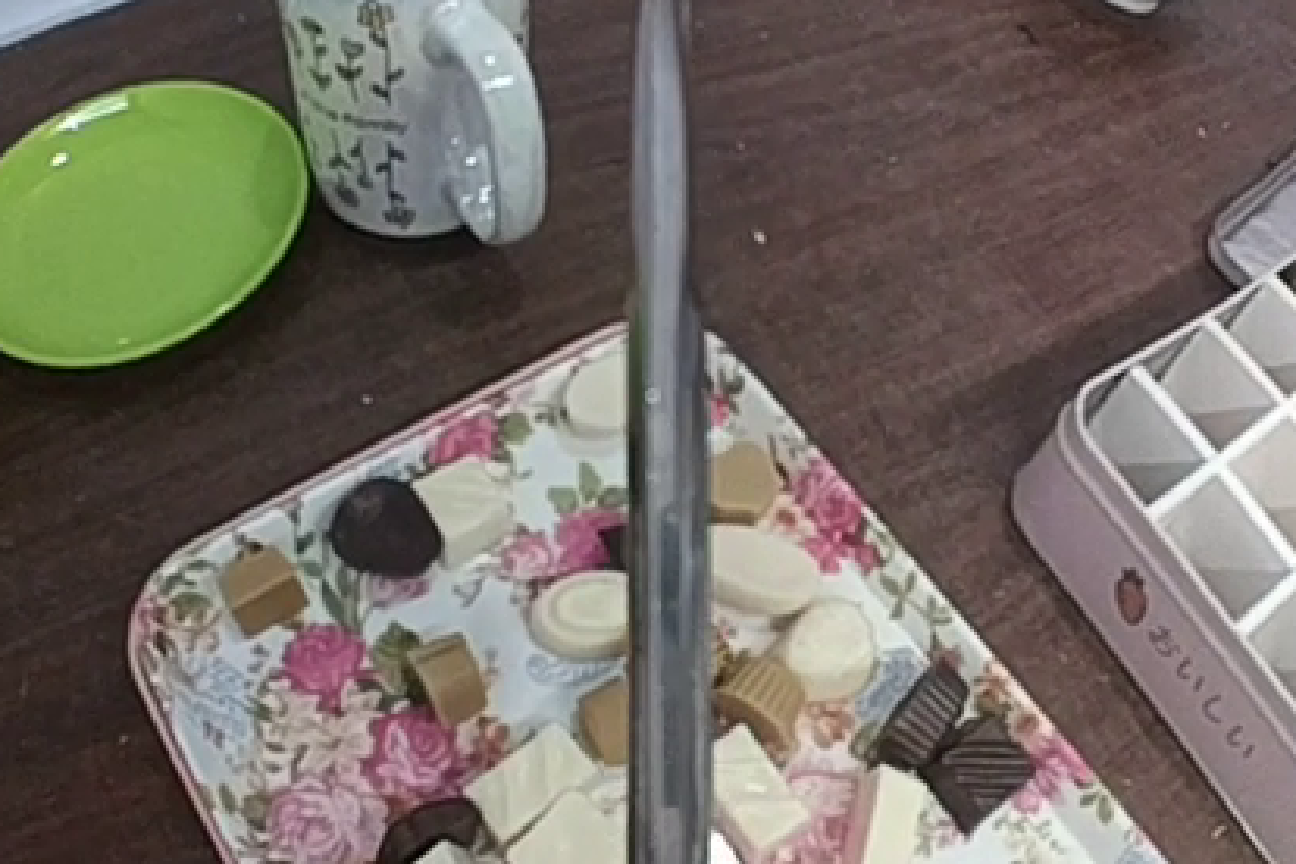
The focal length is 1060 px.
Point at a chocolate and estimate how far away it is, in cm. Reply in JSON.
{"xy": [383, 527], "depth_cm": 30.3}
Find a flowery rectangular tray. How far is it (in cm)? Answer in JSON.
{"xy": [298, 740], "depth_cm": 28.1}
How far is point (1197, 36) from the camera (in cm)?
54.7
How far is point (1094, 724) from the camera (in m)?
0.310
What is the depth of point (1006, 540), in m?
0.346
